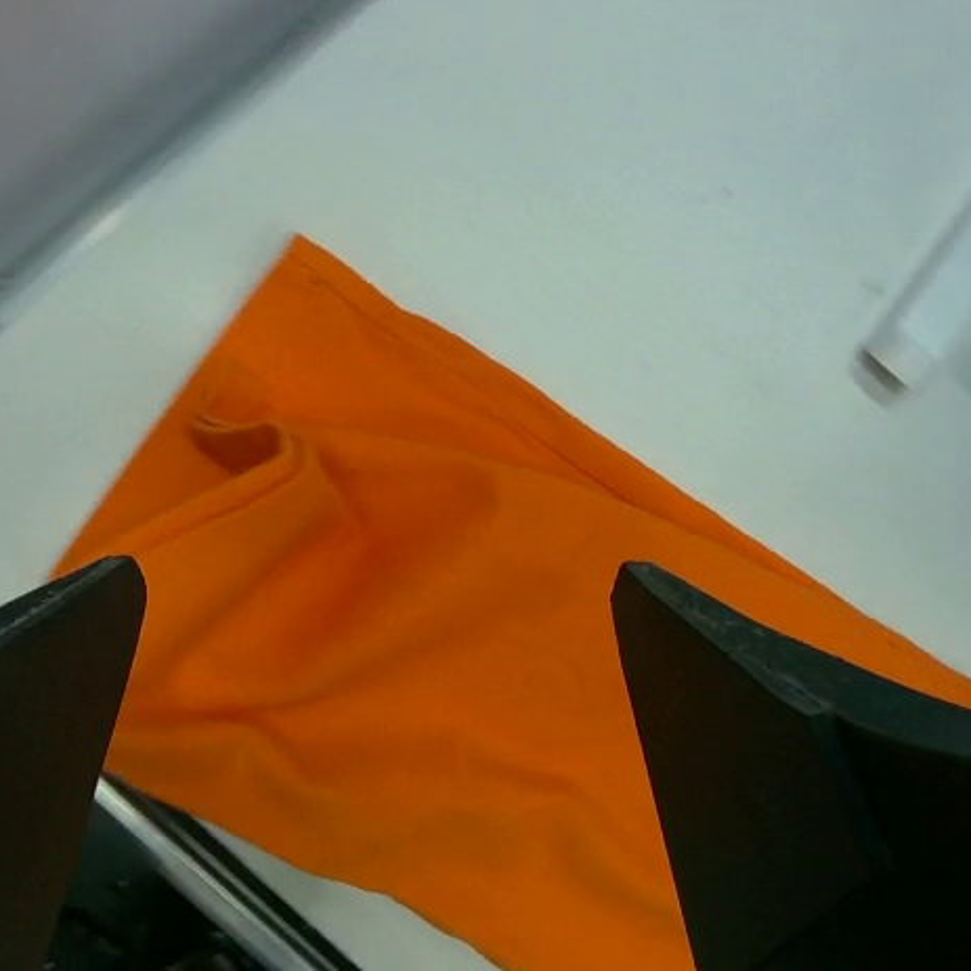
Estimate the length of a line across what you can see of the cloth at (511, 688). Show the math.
True size ≈ 21.7 cm
Edges: (377, 890), (654, 473)
Size in the image = √((654 − 377)² + (890 − 473)²) = 501 px
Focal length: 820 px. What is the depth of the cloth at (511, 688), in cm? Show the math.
Depth = focal length × true size ÷ size in the image = 820 × 21.7 ÷ 501 = 35.5 cm
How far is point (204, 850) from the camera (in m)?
0.335
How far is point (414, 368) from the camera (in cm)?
37.0
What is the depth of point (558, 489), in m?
0.365
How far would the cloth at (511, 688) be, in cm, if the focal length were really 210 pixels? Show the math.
Depth = focal length × true size ÷ size in the image = 210 × 21.7 ÷ 501 = 9.1 cm
